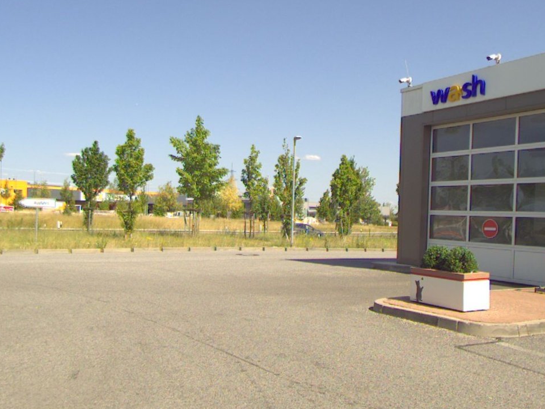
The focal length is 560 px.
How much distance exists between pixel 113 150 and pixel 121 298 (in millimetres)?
19156

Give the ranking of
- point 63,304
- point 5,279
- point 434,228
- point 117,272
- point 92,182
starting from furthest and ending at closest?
point 92,182 > point 434,228 > point 117,272 > point 5,279 > point 63,304

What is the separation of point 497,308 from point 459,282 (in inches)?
24.1

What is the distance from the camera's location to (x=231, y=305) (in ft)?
27.0

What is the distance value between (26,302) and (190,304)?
96.6 inches

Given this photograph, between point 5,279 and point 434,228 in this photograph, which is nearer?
point 5,279

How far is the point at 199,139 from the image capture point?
35049 millimetres

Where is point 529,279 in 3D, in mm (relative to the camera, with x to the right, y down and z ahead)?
(5241, 1480, 11815)

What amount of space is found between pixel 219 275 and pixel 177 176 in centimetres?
2431

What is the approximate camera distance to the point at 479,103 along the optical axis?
12698 millimetres

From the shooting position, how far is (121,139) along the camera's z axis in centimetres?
2614

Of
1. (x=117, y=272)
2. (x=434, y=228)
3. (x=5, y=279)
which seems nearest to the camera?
(x=5, y=279)

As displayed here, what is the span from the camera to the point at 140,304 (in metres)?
8.20

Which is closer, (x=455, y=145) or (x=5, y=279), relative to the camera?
(x=5, y=279)

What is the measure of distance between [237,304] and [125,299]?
1731 millimetres

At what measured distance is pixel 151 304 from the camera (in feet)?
27.0

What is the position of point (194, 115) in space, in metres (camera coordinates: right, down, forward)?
(-4.38, -4.72, 30.76)

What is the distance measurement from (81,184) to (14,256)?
682 inches

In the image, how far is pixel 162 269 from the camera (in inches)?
496

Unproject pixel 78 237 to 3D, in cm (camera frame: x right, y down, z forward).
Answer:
(-823, 135, 2313)

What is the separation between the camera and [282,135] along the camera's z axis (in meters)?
31.2

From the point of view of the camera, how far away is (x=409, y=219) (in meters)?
14.4

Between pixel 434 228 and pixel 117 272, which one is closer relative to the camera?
pixel 117 272
